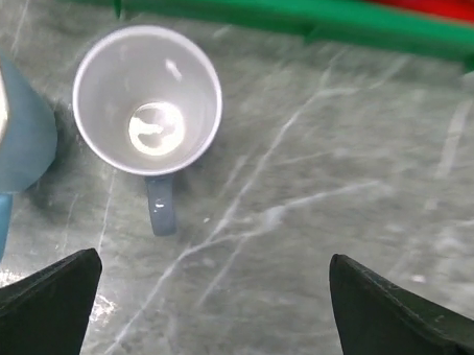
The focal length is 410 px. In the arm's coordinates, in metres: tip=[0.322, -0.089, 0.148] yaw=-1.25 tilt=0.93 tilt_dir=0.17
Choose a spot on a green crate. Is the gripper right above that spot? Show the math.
Green crate: at (312, 16)
Going straight down, the gripper lands at: (185, 243)
Offset right in the image ≈ 0.064 m
Offset up in the image ≈ 0.130 m
Image right, in the arm's axes = (cos(yaw), sin(yaw)) = (cos(-1.25), sin(-1.25)) = (0.315, -0.949)
Image up, in the arm's axes = (-sin(yaw), cos(yaw)) = (0.949, 0.315)
Move = offset right × image right + offset up × image up = 0.064 × (0.315, -0.949) + 0.130 × (0.949, 0.315) = (0.144, -0.020) m
Target = tip + move = (0.322, -0.089) + (0.144, -0.020) = (0.466, -0.109) m
Distance to move = √(0.144² + (-0.020)²) = 0.145 m
Lined up (within 0.02 m)? 0.145 ≥ 0.02, so no
